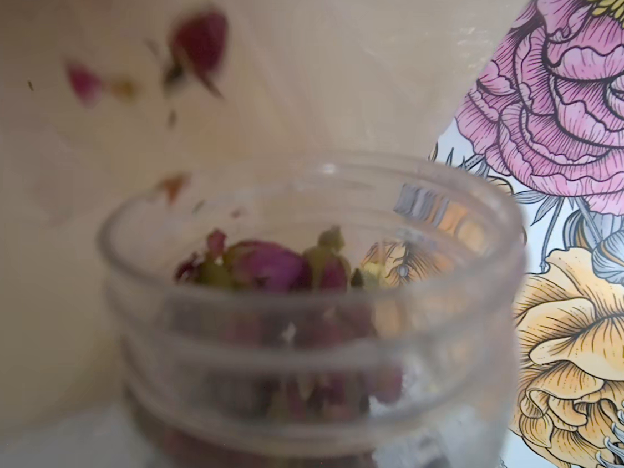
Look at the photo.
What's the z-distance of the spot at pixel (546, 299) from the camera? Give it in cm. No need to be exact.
About 38 centimeters from the camera.

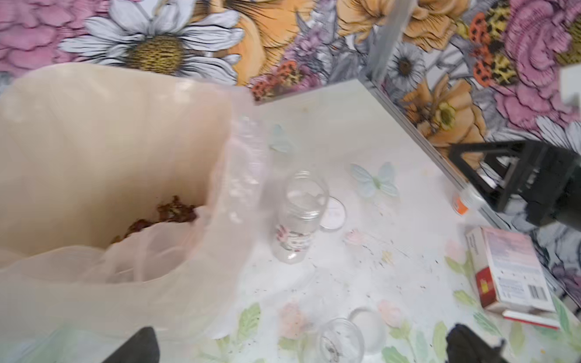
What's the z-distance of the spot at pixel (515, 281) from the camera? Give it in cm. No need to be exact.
About 48 centimeters from the camera.

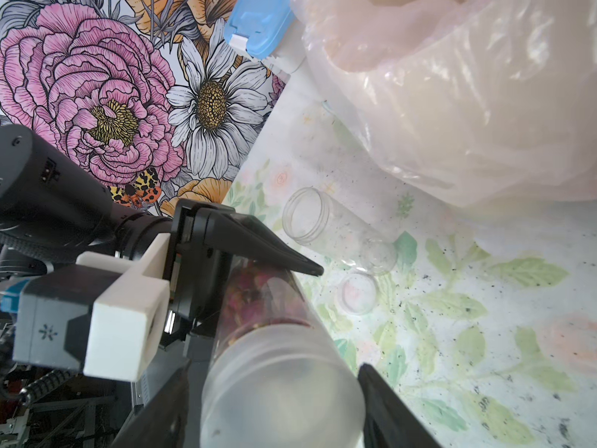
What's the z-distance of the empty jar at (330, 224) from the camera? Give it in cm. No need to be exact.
About 25 centimeters from the camera.

